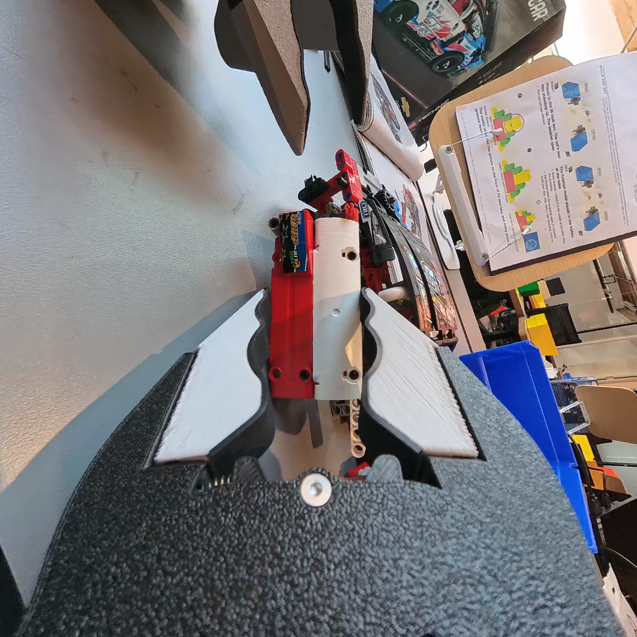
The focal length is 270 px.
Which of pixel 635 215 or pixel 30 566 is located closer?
pixel 30 566

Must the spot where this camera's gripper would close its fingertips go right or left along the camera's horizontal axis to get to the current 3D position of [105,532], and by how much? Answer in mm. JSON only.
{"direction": "left", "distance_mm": 39}

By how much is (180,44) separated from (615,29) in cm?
797.8

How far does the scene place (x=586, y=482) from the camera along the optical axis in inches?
61.34

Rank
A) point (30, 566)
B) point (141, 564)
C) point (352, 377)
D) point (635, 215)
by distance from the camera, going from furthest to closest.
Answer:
point (635, 215) > point (352, 377) > point (30, 566) > point (141, 564)

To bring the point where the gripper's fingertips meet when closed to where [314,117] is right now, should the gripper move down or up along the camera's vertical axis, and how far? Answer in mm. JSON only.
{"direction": "up", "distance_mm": 190}

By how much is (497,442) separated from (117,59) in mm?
217

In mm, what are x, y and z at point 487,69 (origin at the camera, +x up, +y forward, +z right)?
(430, 462, 292)

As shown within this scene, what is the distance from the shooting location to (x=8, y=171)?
0.089 metres

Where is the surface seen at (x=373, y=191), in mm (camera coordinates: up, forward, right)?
(98, 206, 42)

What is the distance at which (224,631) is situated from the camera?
0.036 m

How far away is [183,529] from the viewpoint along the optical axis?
4.6 cm

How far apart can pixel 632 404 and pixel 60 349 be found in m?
2.120

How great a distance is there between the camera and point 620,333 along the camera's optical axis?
4.963 meters

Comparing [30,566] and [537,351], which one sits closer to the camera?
[30,566]

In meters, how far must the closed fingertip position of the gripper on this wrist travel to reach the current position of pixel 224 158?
0.103

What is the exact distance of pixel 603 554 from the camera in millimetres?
475

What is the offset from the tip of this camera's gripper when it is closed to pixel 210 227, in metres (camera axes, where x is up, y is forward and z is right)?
(0.035, -0.009, -0.058)

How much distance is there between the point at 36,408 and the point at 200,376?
0.164ft

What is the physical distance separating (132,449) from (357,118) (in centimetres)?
21.7

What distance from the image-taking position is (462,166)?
460 millimetres

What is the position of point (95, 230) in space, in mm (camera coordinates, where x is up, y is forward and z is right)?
(34, 104, -86)

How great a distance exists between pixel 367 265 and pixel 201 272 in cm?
10.0

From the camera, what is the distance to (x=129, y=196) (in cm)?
11.6

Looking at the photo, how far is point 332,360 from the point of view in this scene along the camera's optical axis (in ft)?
0.455

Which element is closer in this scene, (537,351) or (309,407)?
(309,407)

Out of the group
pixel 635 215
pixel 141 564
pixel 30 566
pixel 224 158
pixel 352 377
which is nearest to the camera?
pixel 141 564
